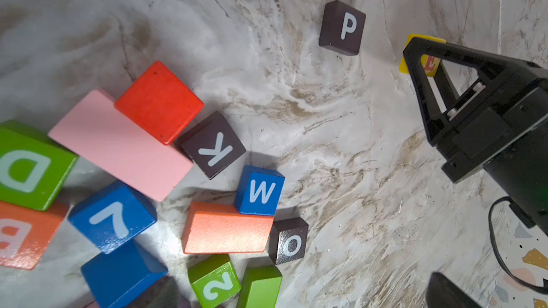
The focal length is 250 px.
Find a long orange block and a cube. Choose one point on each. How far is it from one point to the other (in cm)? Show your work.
Long orange block: at (219, 231), depth ~ 17.1 cm
Cube: at (212, 144), depth ~ 15.5 cm
Gap in the image plane ~ 5.5 cm
Depth gap = 17.1 - 15.5 = 1.6 cm
Distance = sqrt(gap in the image plane**2 + depth gap**2) = sqrt(5.5**2 + 1.6**2) = 5.7 cm
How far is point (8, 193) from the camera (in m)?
0.112
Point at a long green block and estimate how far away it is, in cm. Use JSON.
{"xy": [261, 280], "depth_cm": 20.2}
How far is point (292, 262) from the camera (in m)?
0.235
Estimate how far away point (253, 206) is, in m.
0.181
